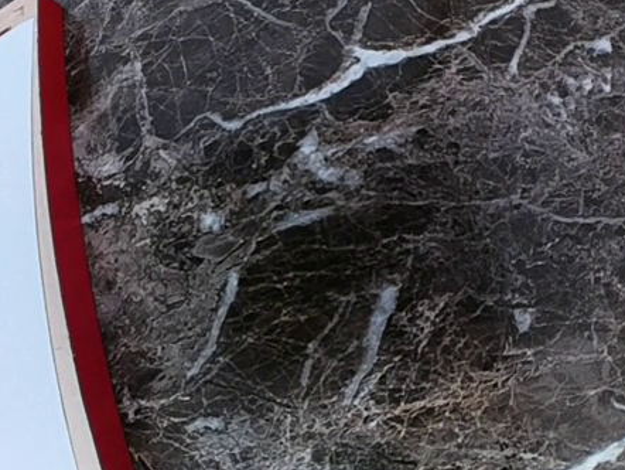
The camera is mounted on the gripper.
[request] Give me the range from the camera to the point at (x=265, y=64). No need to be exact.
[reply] 0.17 m
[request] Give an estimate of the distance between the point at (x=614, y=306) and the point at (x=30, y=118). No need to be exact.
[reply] 0.23 m
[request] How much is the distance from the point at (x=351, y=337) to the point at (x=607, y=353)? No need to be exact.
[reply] 0.09 m
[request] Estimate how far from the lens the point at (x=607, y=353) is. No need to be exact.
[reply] 0.14 m
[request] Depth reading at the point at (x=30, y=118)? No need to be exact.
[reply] 0.17 m
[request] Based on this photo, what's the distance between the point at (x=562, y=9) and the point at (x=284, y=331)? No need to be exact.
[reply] 0.16 m
